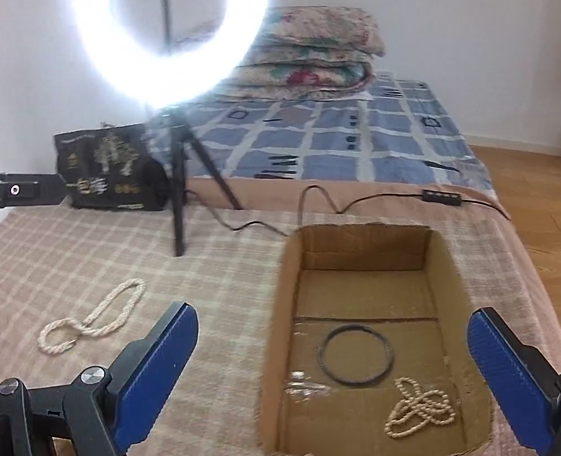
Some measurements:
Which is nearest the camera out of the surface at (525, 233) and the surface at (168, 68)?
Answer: the surface at (168, 68)
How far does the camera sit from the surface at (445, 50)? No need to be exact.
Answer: 1277 millimeters
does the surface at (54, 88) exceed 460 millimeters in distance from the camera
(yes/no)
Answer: yes
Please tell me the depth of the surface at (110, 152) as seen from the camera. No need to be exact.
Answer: 529 millimeters
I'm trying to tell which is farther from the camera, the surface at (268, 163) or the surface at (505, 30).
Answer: the surface at (505, 30)
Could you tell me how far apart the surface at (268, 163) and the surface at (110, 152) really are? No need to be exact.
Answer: 330 millimeters
